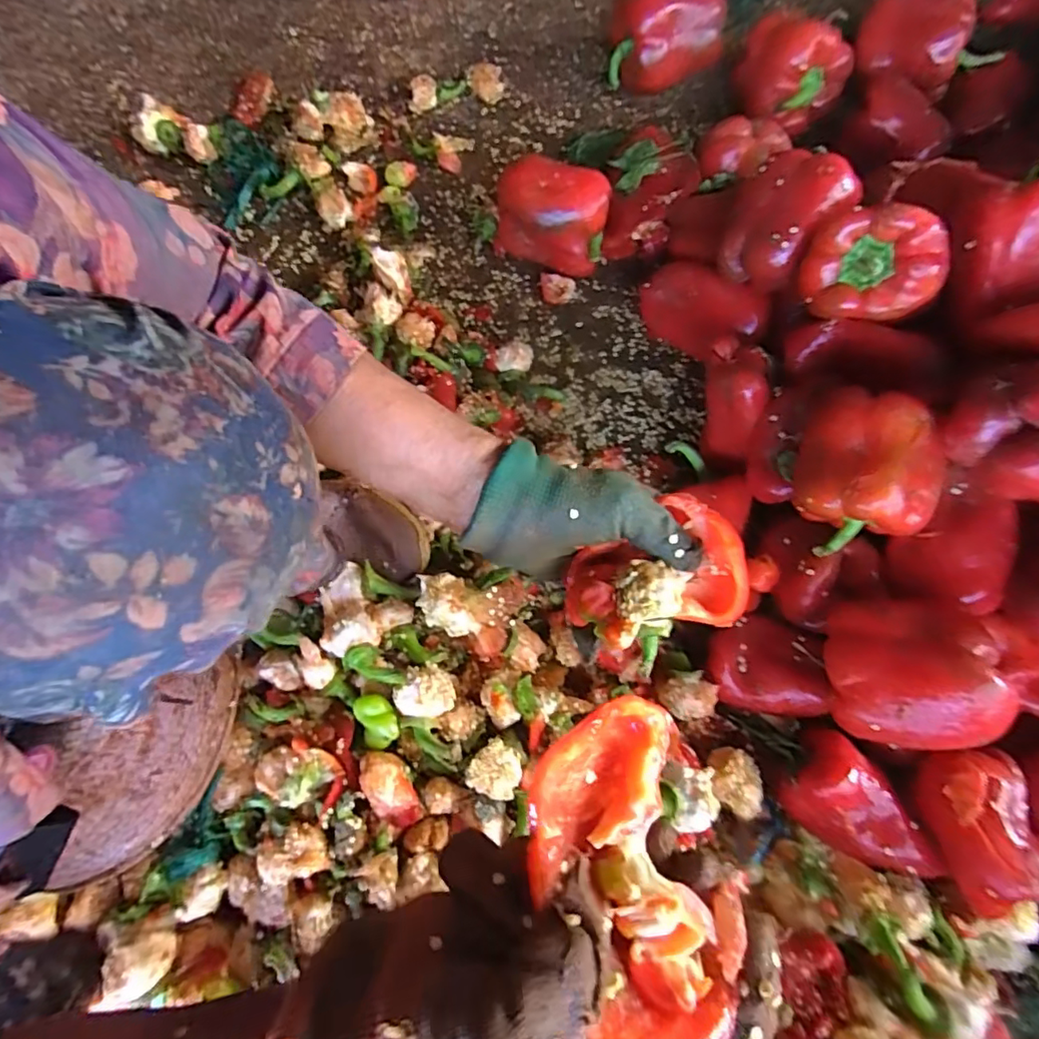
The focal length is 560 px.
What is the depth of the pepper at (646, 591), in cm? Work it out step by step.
Opposite edges: (574, 627), (729, 522)
Actual span ≈ 9.7 cm
Span in pixels = sqrt((729 - 574)^2 + (627 - 522)^2) = 187 px
Distance = focal length * actual span / span in pixels = 560 * 9.7 / 187 = 29.0 cm
